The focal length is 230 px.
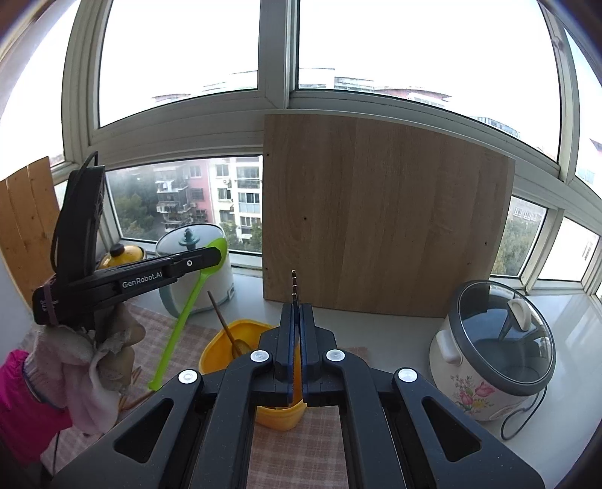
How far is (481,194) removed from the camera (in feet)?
1.171

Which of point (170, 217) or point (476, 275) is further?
point (170, 217)

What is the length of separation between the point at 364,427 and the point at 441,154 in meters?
0.461

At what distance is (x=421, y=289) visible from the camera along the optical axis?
1.515 ft

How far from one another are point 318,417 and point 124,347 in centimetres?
30.6

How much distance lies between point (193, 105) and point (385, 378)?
568mm

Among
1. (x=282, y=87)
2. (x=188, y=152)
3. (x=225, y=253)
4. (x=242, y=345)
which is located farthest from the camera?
(x=188, y=152)

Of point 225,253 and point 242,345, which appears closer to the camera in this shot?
point 225,253

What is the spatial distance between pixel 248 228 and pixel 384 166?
395 mm

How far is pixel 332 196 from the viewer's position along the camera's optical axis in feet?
1.397

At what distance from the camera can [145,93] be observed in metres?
0.424

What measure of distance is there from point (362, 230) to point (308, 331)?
0.373m

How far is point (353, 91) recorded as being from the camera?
0.410 metres

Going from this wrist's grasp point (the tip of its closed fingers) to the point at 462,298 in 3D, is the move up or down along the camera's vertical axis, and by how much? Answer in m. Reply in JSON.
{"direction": "down", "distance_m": 0.049}

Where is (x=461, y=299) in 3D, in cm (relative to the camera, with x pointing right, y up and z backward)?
(28.9, -8.7, -32.5)

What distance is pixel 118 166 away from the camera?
544 mm

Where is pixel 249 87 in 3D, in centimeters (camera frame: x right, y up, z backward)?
(-10.2, 35.0, -40.3)

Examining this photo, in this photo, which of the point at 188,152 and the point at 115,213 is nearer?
the point at 188,152

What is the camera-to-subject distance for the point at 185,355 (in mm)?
389

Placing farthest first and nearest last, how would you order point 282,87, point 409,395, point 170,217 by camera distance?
point 170,217 → point 282,87 → point 409,395

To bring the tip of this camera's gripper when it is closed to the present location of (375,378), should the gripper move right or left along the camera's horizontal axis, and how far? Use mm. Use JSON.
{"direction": "right", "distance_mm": 26}

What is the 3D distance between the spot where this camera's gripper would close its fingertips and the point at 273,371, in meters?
0.055

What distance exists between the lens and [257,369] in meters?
0.072

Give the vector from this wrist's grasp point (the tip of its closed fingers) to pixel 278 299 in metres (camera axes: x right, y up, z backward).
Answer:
(-0.043, -0.079, -0.409)

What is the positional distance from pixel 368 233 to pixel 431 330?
27.9 centimetres

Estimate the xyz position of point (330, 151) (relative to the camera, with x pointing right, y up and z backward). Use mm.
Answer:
(62, 181, -394)

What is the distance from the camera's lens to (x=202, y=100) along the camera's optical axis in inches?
15.84
